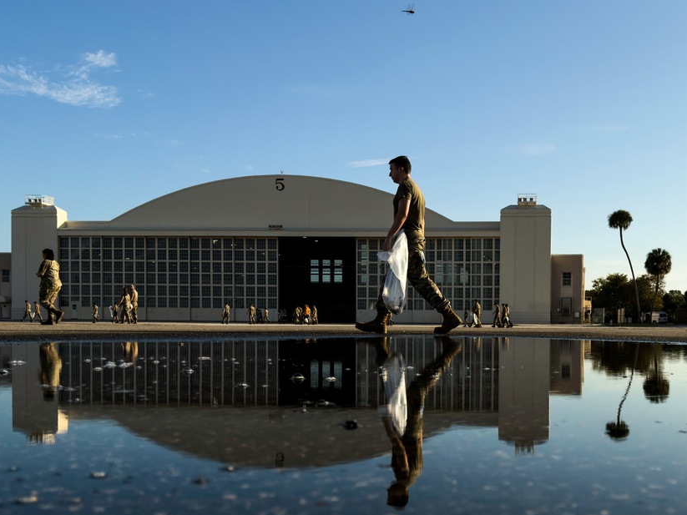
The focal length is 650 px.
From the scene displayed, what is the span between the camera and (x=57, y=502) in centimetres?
199

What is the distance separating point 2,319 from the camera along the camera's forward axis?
4968 cm

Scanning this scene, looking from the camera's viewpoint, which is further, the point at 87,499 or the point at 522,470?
the point at 522,470

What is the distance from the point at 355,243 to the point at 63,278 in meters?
22.4

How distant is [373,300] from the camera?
163ft

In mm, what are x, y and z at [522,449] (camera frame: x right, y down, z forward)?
(768, 822, 2746)

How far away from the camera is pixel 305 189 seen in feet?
163

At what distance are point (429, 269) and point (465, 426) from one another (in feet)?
150

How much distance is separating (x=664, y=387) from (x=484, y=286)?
43.7 m

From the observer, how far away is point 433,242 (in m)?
49.1

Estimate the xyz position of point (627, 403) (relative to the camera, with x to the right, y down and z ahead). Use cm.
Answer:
(187, 96, 420)

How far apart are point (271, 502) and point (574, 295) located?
5104 centimetres

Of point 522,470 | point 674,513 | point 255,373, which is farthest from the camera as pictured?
point 255,373

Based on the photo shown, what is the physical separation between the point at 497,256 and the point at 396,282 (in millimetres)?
39037

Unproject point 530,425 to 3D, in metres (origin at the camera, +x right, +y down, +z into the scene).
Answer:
(0.97, 0.87, 3.32)

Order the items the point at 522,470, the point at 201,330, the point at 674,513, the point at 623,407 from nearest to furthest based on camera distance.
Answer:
1. the point at 674,513
2. the point at 522,470
3. the point at 623,407
4. the point at 201,330

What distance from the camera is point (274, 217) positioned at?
49.9 metres

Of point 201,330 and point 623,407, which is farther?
point 201,330

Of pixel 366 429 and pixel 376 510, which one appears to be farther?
pixel 366 429

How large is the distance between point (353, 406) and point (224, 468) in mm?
1668

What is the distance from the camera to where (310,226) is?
4973 cm

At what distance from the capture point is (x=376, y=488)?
213 centimetres

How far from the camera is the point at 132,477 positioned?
2266 mm
